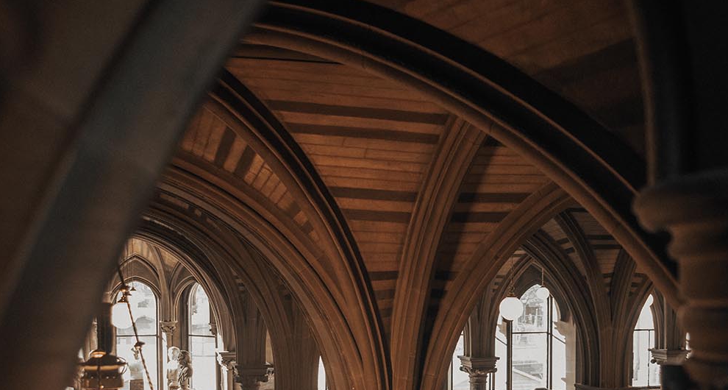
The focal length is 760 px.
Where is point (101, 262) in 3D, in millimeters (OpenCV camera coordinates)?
(-164, 42, 470)

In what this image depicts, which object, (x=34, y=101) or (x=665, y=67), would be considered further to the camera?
(x=665, y=67)

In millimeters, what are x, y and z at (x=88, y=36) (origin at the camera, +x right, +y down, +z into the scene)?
(-157, -90, 436)

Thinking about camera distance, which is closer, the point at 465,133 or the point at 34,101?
the point at 34,101

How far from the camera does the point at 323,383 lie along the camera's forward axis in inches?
797

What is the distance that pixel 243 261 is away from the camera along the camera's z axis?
34.1 feet

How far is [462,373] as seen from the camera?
68.0 feet

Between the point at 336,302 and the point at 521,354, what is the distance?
55.9ft

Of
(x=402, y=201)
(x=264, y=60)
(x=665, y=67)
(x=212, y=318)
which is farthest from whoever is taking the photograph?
(x=212, y=318)

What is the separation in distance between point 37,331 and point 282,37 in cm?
346

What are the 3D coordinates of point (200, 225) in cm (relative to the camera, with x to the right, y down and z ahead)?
(-233, 44, 1076)

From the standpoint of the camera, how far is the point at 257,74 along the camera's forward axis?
5017mm

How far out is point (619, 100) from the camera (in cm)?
311

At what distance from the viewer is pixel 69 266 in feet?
1.46

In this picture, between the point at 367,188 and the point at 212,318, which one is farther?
the point at 212,318

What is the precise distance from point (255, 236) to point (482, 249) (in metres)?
1.95

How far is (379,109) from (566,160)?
2200 mm

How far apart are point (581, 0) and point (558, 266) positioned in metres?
9.47

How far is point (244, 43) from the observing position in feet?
14.5

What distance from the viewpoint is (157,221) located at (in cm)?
1233

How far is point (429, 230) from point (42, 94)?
211 inches

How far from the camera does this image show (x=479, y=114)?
3524 mm

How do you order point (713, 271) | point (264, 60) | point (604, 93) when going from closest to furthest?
point (713, 271)
point (604, 93)
point (264, 60)
